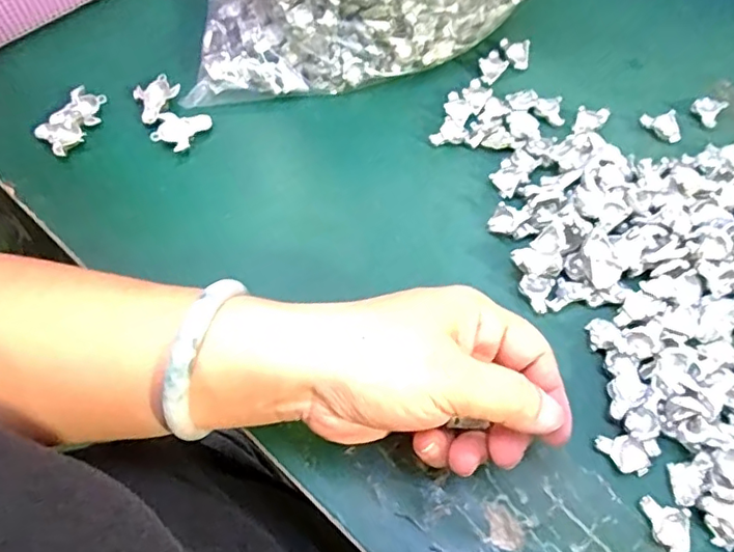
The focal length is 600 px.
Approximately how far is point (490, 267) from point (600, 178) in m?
0.08

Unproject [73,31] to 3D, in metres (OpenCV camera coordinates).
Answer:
(-0.207, -0.172, 0.425)

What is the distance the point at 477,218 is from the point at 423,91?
10.0 centimetres

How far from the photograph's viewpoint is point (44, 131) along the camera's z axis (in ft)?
1.22

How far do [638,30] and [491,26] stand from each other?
0.360 feet

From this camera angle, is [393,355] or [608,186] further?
[608,186]

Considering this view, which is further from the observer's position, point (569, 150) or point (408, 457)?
point (569, 150)

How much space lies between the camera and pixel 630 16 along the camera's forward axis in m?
0.42

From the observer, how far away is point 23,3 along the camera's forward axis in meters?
0.39

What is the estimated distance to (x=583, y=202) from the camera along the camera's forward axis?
317 millimetres

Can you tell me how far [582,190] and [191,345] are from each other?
0.707ft

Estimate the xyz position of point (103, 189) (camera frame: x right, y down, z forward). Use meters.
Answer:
(-0.157, -0.051, 0.358)

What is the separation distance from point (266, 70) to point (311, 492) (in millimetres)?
250

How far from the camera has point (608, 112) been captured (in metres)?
0.37

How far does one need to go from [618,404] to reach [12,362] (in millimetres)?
258

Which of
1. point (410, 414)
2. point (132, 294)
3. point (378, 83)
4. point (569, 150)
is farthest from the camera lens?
point (378, 83)

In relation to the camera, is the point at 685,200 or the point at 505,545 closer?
the point at 505,545

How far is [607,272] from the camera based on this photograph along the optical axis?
0.998 feet

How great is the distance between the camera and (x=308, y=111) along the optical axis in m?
0.39

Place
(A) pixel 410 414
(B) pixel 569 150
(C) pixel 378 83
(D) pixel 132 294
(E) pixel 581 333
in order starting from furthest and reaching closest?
(C) pixel 378 83, (B) pixel 569 150, (E) pixel 581 333, (D) pixel 132 294, (A) pixel 410 414

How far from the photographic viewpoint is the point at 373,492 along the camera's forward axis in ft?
0.90

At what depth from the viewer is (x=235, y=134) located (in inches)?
14.82

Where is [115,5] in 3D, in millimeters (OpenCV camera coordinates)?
(-182, -196, 437)
